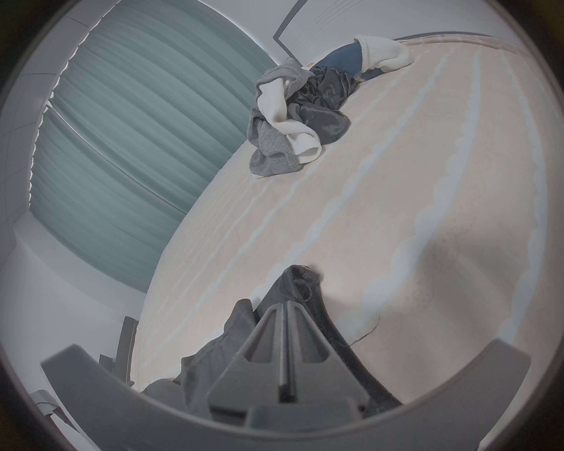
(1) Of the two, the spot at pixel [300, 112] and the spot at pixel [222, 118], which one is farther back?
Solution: spot at pixel [222, 118]
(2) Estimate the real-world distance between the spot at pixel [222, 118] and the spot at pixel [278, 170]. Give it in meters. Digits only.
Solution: 1.422
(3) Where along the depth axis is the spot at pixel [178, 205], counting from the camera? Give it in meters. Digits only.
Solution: 1.410
